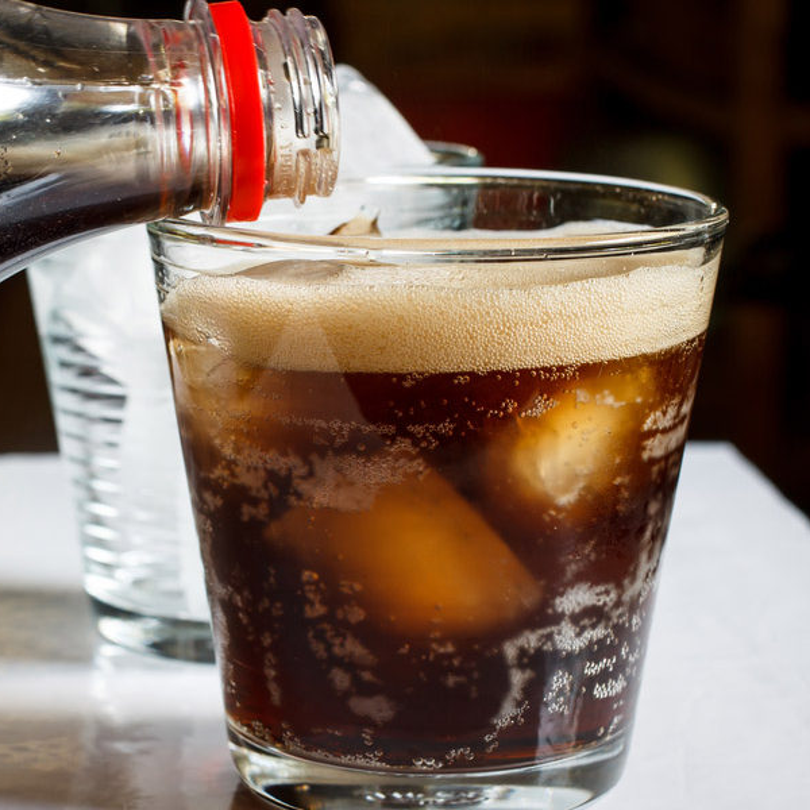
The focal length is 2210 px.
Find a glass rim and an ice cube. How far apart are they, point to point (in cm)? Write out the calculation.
Glass rim: pixel (477, 245), depth ≈ 31.4 cm
Ice cube: pixel (412, 559), depth ≈ 32.6 cm
Difference in the image plane ≈ 4.6 cm
Depth difference = 32.6 − 31.4 = 1.2 cm
Distance = √(difference in the image plane² + depth difference²) = √(4.6² + 1.2²) = 4.8 cm
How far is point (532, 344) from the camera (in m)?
0.318
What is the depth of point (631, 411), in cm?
32.7
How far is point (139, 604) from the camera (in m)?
0.419
